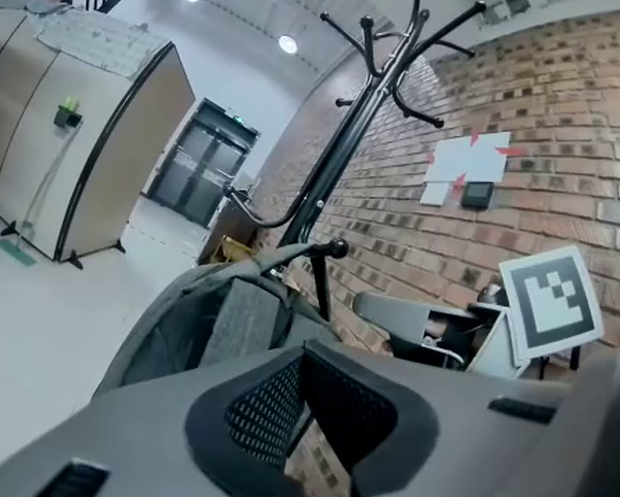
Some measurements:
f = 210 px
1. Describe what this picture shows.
A tilted indoor view shows a black coat stand with a grey bag hanging by it, next to a brick wall with white papers stuck on it, with partition panels and a dark double door further back.
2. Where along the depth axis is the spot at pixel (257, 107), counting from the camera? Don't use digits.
four hundred fifty-three centimetres
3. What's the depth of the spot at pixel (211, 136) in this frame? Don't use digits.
four hundred forty-one centimetres
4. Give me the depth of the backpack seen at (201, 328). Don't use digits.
seventeen centimetres
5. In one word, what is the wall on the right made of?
Brick
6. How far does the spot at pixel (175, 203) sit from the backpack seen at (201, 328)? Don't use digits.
five hundred forty centimetres
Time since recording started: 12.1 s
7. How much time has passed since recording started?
12.1 seconds have passed since recording started.
